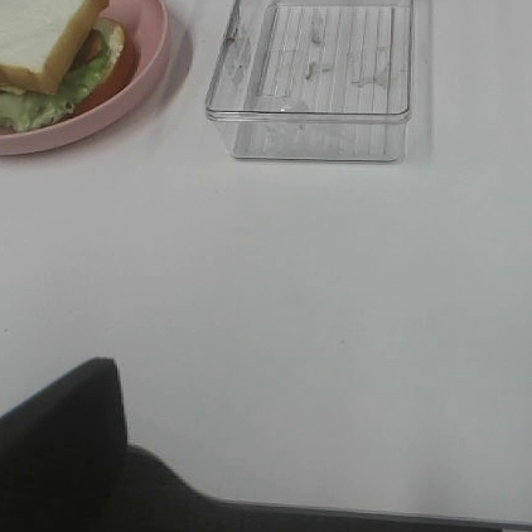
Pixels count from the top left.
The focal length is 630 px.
Q1. How much should the hand move in the plane normal to the approach direction to point right at the plate at (144,67), in millimetres?
A1. left 154 millimetres, then up 17 millimetres

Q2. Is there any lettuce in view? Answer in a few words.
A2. Yes, there is.

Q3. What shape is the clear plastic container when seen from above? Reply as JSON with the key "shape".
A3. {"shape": "rectangular"}

Q4. Is the gripper going to be short of the plate at (144,67) even after moving 300 millimetres in the direction it points?
A4. yes

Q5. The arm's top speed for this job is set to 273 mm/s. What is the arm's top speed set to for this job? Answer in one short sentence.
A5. The arm's top speed is set to 273 mm/s.

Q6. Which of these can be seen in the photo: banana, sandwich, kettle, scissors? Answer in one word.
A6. Sandwich

